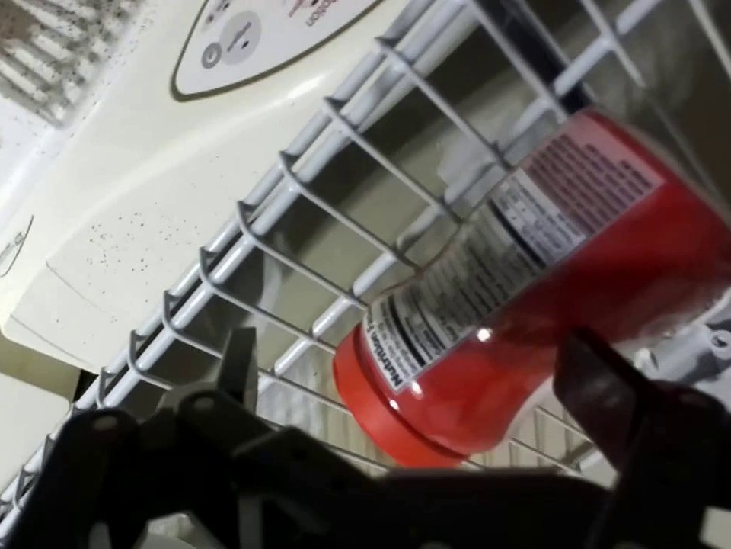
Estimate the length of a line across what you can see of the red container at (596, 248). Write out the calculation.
Actual size ≈ 12.0 cm
Edges: (378, 444), (680, 176)
Size in the image = √((680 − 378)² + (444 − 176)²) = 404 px
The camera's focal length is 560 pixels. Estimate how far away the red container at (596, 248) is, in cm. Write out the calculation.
Distance from the camera = focal length × actual size / size in the image = 560 × 12.0 / 404 = 16.6 cm
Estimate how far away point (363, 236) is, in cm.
21.1
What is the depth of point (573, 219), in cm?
15.6
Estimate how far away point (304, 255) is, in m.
0.214
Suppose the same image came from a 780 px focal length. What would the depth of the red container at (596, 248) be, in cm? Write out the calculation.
Distance from the camera = focal length × actual size / size in the image = 780 × 12.0 / 404 = 23.2 cm
